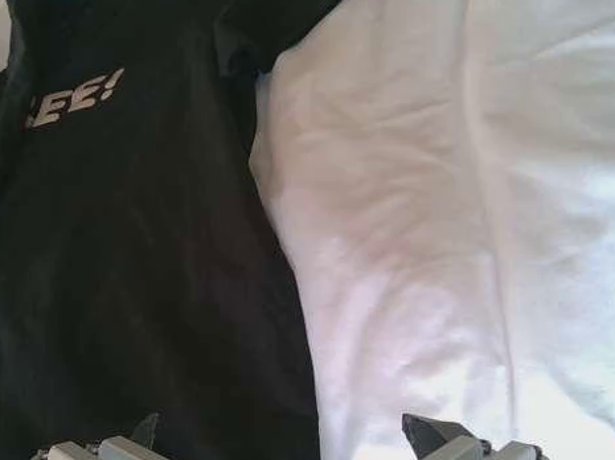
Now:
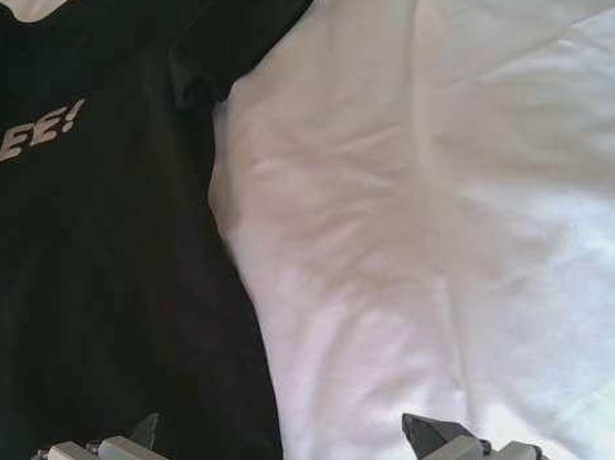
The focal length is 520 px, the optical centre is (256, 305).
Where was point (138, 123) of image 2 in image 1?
[179, 92]
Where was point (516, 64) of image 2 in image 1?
[574, 42]
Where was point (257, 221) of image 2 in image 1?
[299, 191]
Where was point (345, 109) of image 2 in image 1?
[394, 83]
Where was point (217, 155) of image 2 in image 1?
[259, 125]
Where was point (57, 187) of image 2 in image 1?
[95, 152]
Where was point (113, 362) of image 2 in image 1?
[147, 324]
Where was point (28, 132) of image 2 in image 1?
[66, 99]
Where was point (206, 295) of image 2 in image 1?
[245, 262]
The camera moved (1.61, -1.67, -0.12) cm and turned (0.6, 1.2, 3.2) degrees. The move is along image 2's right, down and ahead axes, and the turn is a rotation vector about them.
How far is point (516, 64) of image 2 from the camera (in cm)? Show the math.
In image 1: (574, 42)
Lens distortion: small
Without the rotation = (574, 42) rotated by (-0.6, -1.2, -3.2) degrees = (543, 35)
Parallax in y = 35 − 64 = -29 px
Pixels from centre = 35 − 305 = -270 px
Depth = (focal length × move down − pixels from centre × move ahead) ÷ parallax = (520 × (-1.67) − (-270) × (-0.12)) ÷ (-29) = (-868.4 − 32.4) ÷ (-29) = -900.8 ÷ (-29) = 31.1 cm
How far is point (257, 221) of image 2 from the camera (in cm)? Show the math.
In image 1: (299, 191)
Lens distortion: small
Without the rotation = (299, 191) rotated by (-0.6, -1.2, -3.2) degrees = (282, 195)
Parallax in y = 195 − 221 = -26 px
Pixels from centre = 195 − 305 = -110 px
Depth = (focal length × move down − pixels from centre × move ahead) ÷ parallax = (520 × (-1.67) − (-110) × (-0.12)) ÷ (-26) = (-868.4 − 13.2) ÷ (-26) = -881.6 ÷ (-26) = 33.9 cm
